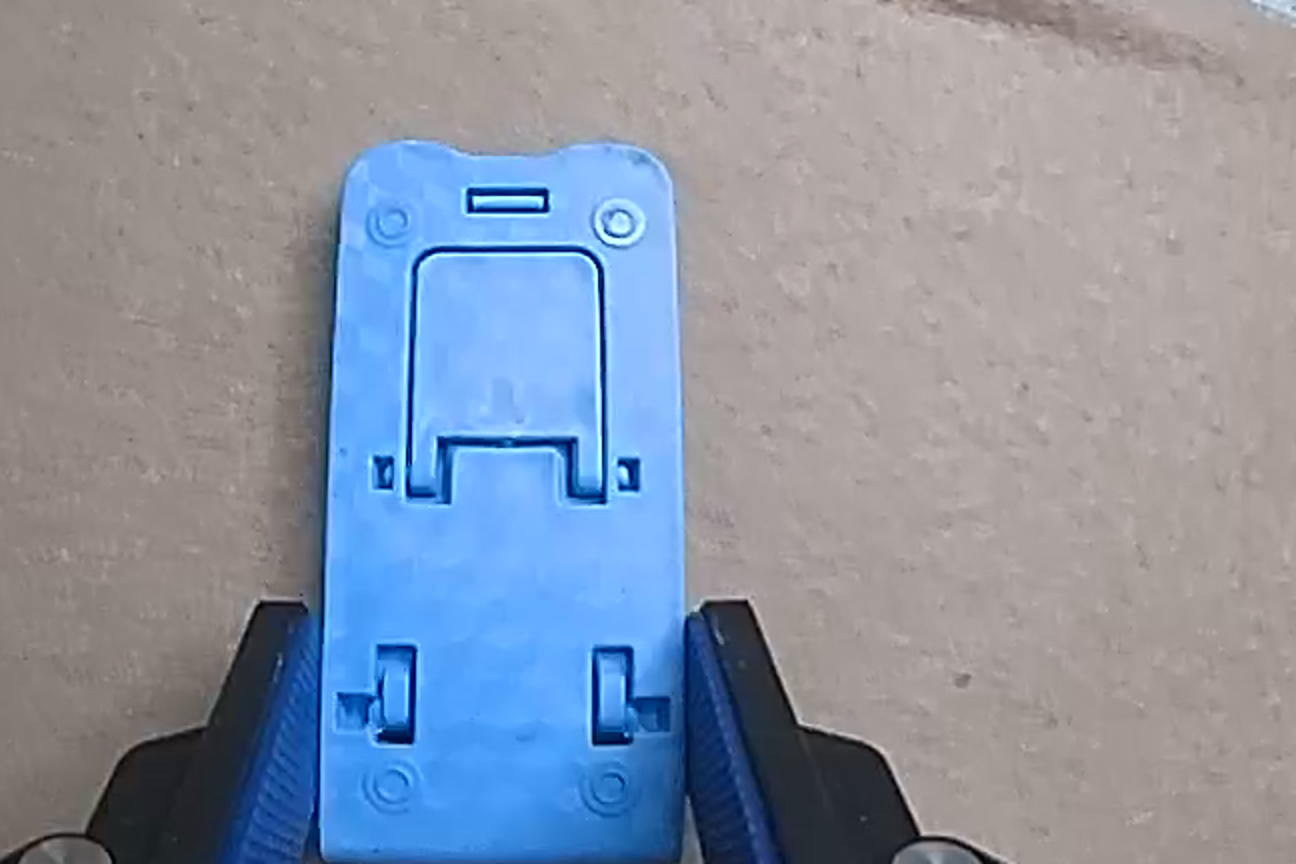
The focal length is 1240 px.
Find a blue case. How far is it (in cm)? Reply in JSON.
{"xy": [509, 607], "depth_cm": 12.1}
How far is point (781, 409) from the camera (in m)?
0.138
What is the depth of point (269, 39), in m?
0.150
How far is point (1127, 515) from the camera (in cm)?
13.5
